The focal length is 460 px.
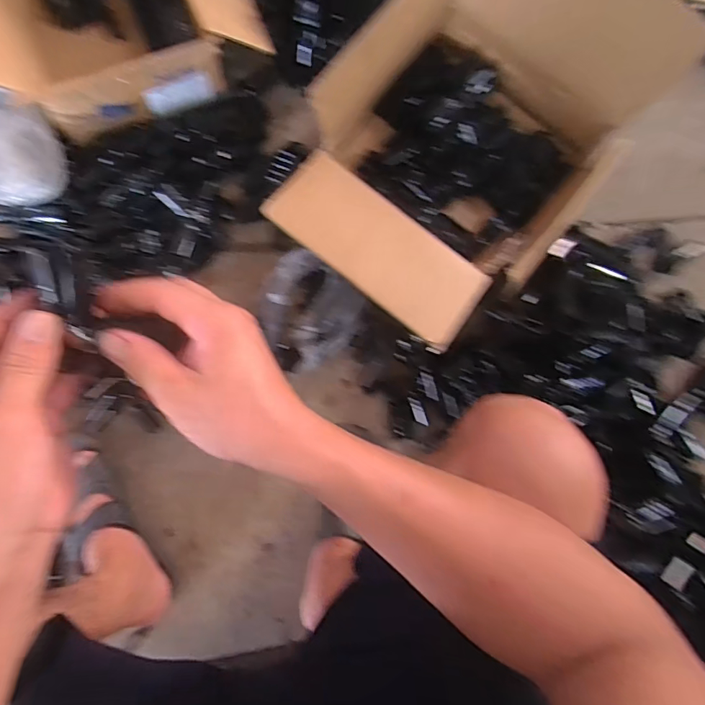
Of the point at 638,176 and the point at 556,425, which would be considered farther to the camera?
the point at 638,176

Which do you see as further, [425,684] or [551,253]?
[551,253]

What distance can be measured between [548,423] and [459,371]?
0.34 metres

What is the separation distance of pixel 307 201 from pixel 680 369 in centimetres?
65.9

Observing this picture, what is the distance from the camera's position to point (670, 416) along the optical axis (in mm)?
748

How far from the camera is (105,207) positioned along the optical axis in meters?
0.70

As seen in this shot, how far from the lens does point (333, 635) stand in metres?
0.47

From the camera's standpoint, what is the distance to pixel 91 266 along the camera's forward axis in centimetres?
67.0

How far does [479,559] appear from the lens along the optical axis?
291mm

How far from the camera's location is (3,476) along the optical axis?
235 millimetres

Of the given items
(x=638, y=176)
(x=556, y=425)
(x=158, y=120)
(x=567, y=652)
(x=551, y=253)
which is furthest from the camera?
(x=638, y=176)

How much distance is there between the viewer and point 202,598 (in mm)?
721

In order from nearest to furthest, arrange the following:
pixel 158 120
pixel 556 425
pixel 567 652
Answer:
pixel 567 652 < pixel 556 425 < pixel 158 120

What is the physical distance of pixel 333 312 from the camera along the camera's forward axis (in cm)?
72.9

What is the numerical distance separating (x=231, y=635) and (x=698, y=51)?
1053 millimetres

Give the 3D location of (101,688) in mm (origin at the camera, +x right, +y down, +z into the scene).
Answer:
(-215, 281, 401)

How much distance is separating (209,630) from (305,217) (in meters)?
0.62

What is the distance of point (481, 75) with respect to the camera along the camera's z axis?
71.6 cm

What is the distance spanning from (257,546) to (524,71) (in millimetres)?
855

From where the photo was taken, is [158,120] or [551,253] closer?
[158,120]

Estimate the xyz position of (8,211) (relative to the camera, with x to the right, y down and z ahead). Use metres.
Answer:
(-0.547, -0.224, 0.664)

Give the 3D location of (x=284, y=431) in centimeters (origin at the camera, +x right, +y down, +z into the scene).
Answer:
(-4.0, 4.4, 26.9)

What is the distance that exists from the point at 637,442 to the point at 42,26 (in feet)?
3.83
